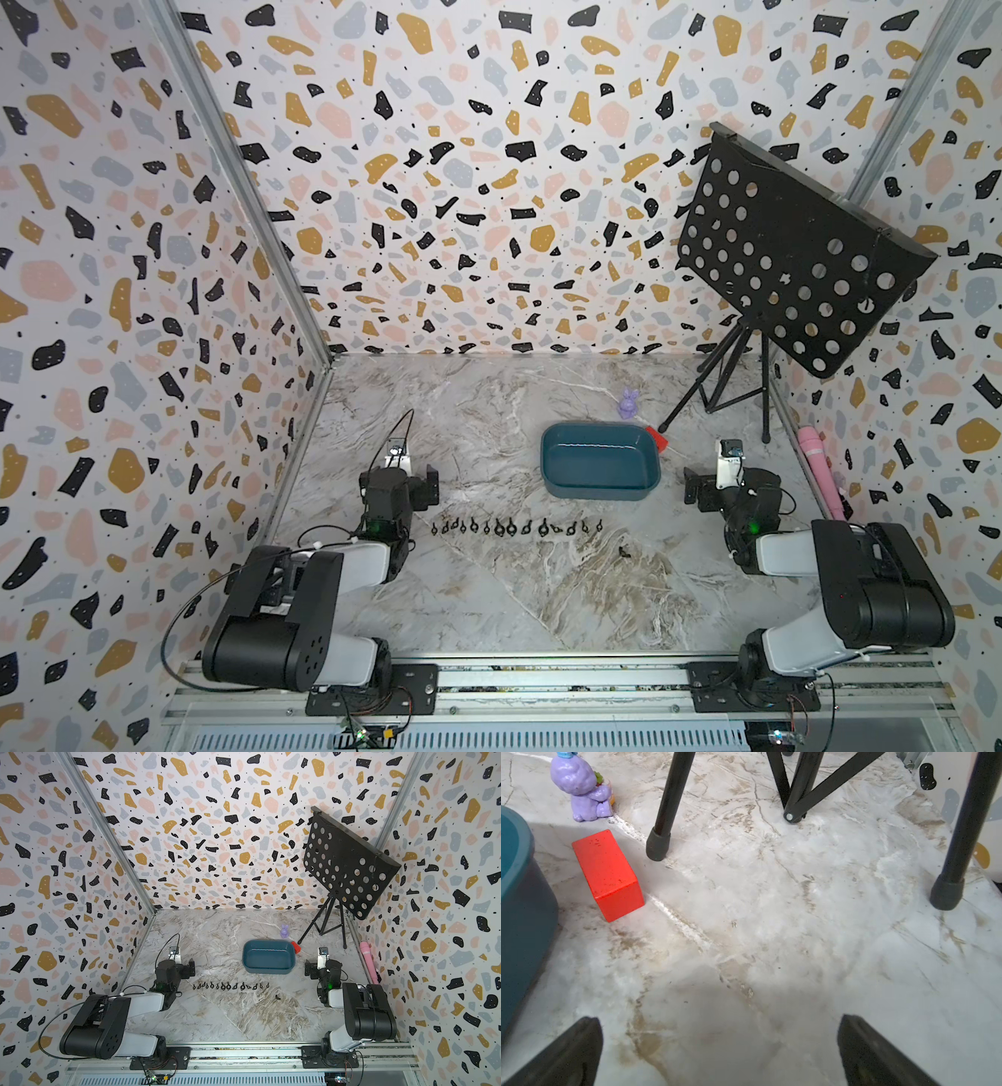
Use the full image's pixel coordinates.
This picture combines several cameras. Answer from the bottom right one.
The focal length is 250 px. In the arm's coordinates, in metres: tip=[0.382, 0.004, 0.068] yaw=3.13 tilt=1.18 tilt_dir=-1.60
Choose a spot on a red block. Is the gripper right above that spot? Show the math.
Red block: pixel (608, 872)
Going straight down, the gripper lands at: (718, 1055)
Error right in the image: about -0.077 m
Error up in the image: about 0.092 m
Image right, in the arm's axes = (cos(yaw), sin(yaw)) = (cos(3.13), sin(3.13)) = (-1.000, 0.012)
Image up, in the arm's axes = (-sin(yaw), cos(yaw)) = (-0.012, -1.000)
Move = error right * image right + error up * image up = -0.077 * (-1.000, 0.012) + 0.092 * (-0.012, -1.000) = (0.076, -0.093) m
Goal = tip + move = (0.382, 0.004) + (0.076, -0.093) = (0.458, -0.089) m
Distance to move = sqrt(0.076^2 + (-0.093)^2) = 0.120 m
Lined up (within 0.02 m)? 0.120 >= 0.02, so no
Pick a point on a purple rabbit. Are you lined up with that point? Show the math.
Purple rabbit: pixel (577, 774)
Going straight down, the gripper lands at: (718, 1055)
Error right in the image: about -0.120 m
Error up in the image: about 0.174 m
Image right, in the arm's axes = (cos(yaw), sin(yaw)) = (cos(3.13), sin(3.13)) = (-1.000, 0.012)
Image up, in the arm's axes = (-sin(yaw), cos(yaw)) = (-0.012, -1.000)
Move = error right * image right + error up * image up = -0.120 * (-1.000, 0.012) + 0.174 * (-0.012, -1.000) = (0.118, -0.175) m
Goal = tip + move = (0.382, 0.004) + (0.118, -0.175) = (0.500, -0.171) m
Distance to move = sqrt(0.118^2 + (-0.175)^2) = 0.211 m
Lined up (within 0.02 m)? 0.211 >= 0.02, so no
